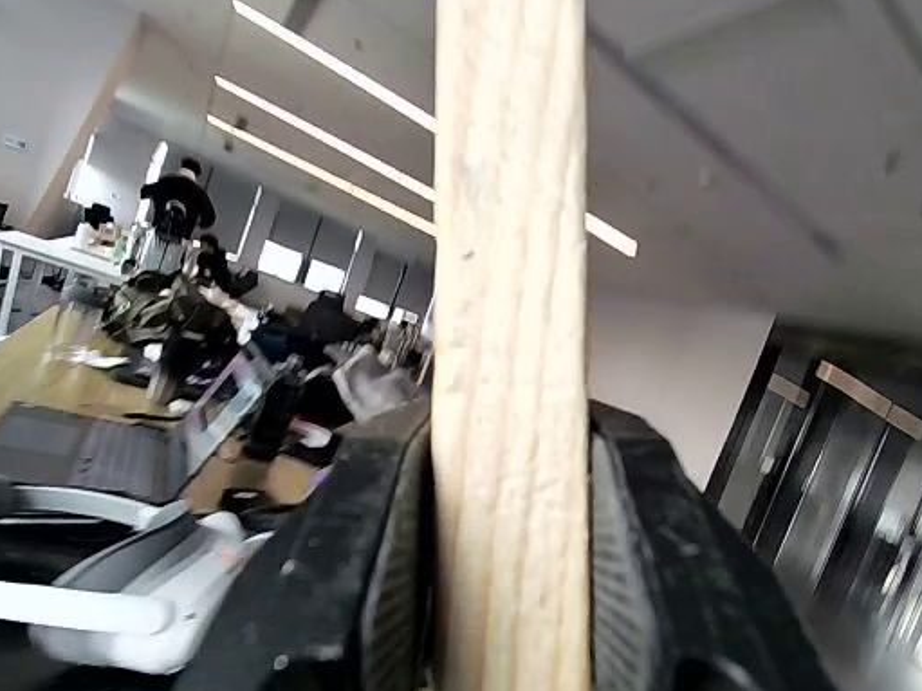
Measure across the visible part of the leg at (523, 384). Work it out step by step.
Actual span ≈ 2.2 cm
Edge pixels: (433, 384), (585, 384)
Span in pixels = 585 − 433 = 152 px
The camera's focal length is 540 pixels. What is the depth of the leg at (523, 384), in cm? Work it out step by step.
Depth = focal length × actual span / span in pixels = 540 × 2.2 / 152 = 7.8 cm
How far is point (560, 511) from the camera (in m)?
0.074
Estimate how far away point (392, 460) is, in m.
0.073
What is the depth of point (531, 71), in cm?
8.4
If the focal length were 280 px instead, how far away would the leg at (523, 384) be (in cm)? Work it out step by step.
Depth = focal length × actual span / span in pixels = 280 × 2.2 / 152 = 4.1 cm
